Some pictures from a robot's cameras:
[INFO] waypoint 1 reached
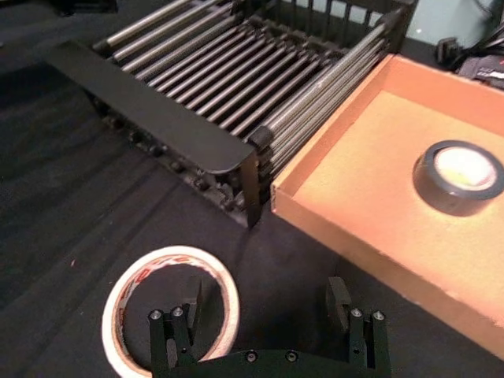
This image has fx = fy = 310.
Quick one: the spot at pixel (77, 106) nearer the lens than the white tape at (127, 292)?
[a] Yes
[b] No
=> b
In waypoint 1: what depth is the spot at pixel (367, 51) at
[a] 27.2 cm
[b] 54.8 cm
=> a
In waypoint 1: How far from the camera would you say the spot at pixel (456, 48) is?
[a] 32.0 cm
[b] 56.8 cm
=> a
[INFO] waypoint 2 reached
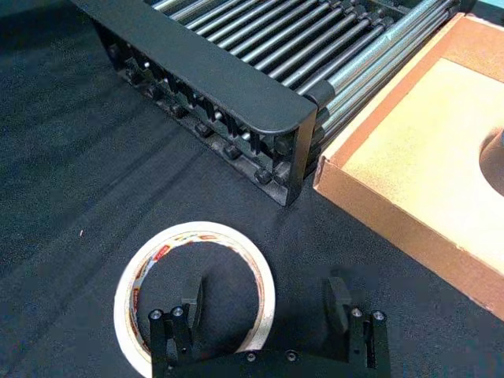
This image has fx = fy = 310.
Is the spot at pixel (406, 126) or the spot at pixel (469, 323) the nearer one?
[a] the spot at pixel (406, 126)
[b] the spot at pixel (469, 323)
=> b
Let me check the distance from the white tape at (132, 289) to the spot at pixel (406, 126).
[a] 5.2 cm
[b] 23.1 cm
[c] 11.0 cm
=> b
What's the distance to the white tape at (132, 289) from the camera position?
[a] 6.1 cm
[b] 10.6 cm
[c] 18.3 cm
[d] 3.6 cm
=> c
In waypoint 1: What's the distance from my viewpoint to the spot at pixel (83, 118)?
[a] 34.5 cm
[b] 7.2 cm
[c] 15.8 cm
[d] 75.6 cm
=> a
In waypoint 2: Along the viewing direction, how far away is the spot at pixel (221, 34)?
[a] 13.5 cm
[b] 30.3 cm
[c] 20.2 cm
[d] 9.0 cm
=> b
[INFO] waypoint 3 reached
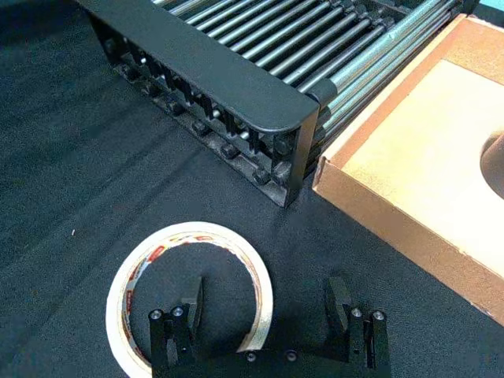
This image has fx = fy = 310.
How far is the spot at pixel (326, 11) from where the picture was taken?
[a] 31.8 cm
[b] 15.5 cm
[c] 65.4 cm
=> a
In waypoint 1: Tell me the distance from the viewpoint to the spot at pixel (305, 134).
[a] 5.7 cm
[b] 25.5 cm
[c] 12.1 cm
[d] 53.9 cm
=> b
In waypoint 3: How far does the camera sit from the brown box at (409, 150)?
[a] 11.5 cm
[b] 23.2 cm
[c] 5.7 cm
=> b
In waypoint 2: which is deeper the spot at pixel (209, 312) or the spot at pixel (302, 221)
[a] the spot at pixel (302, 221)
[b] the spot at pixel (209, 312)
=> a
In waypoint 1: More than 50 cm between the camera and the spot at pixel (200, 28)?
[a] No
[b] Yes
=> a
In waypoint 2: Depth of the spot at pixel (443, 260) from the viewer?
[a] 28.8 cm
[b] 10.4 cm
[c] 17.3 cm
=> c
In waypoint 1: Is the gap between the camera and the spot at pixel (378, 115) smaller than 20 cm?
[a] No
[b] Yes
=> a
